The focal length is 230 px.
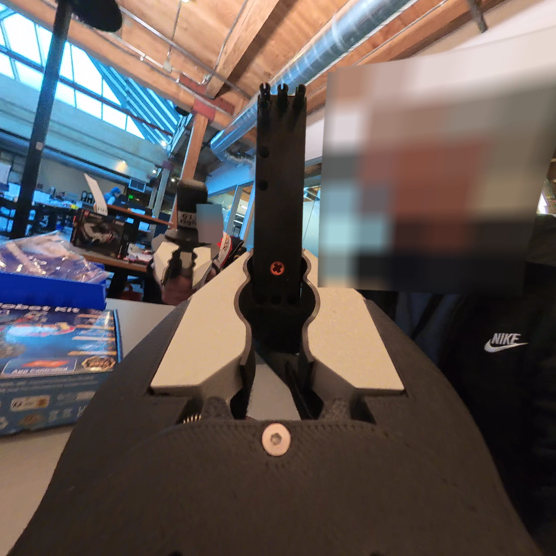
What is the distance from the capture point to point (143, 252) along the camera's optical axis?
1.974 m

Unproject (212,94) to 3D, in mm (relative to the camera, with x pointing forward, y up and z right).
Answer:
(3681, 2890, -1035)

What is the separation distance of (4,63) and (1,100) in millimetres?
622

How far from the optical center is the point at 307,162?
3343 mm

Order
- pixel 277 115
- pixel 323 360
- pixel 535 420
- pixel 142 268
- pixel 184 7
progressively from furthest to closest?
1. pixel 184 7
2. pixel 142 268
3. pixel 535 420
4. pixel 277 115
5. pixel 323 360

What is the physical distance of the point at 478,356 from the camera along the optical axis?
307 mm

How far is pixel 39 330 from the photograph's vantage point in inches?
11.89

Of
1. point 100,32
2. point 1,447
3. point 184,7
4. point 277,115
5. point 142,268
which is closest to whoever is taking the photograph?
point 277,115

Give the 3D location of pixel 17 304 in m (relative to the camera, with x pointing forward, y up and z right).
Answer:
(0.371, -0.042, -0.414)

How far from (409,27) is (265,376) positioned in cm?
333.6

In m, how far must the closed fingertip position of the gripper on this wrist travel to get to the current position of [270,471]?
0.119

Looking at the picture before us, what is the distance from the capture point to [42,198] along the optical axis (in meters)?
4.656

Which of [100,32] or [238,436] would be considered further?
[100,32]

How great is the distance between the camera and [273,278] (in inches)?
4.61

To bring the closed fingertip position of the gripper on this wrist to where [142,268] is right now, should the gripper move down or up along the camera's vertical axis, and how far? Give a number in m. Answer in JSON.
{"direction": "up", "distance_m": 0.051}

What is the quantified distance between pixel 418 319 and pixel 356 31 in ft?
7.035

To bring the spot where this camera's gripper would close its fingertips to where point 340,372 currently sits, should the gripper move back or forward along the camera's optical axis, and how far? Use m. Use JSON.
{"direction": "back", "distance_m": 0.085}

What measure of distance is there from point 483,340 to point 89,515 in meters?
0.408

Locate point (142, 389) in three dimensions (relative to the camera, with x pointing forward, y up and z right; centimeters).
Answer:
(6.3, -3.0, -3.6)

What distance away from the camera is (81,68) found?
13.914ft

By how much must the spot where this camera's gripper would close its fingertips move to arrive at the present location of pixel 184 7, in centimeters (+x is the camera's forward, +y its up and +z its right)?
(257.2, 313.8, -109.4)

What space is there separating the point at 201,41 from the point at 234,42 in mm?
823

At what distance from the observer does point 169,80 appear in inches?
139.93

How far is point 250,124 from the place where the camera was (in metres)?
3.137

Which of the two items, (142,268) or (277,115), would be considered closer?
(277,115)

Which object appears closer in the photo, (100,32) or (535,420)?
(535,420)

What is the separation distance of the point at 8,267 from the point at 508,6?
10.173ft
